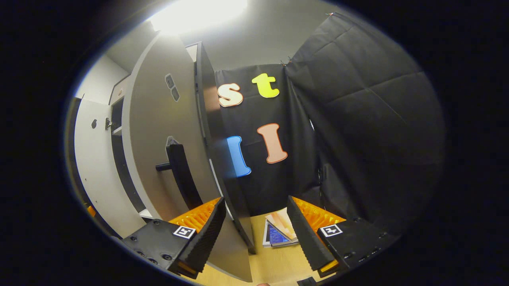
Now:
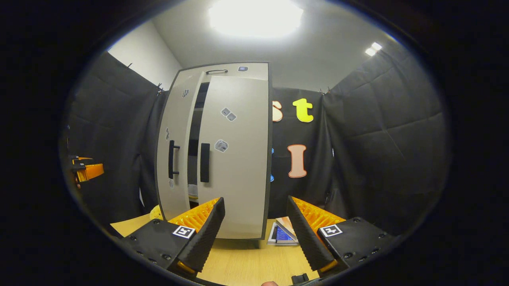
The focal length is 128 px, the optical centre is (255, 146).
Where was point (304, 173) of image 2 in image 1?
[284, 155]
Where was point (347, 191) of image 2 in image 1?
[340, 165]
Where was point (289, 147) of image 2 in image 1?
[259, 130]
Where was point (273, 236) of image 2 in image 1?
[267, 239]
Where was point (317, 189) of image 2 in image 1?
[305, 169]
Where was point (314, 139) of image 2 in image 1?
[287, 114]
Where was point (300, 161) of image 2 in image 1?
[276, 143]
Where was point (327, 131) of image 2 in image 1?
[298, 102]
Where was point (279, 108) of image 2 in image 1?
[237, 90]
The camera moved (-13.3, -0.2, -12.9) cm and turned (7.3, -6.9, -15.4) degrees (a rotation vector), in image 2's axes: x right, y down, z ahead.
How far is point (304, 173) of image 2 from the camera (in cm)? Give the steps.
Same point in image 1: (284, 155)
Lens distortion: too large to triangulate
Depth ~ 103.5 cm
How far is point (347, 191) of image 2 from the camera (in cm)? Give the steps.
Same point in image 1: (340, 165)
Lens distortion: too large to triangulate
Depth ~ 75.2 cm
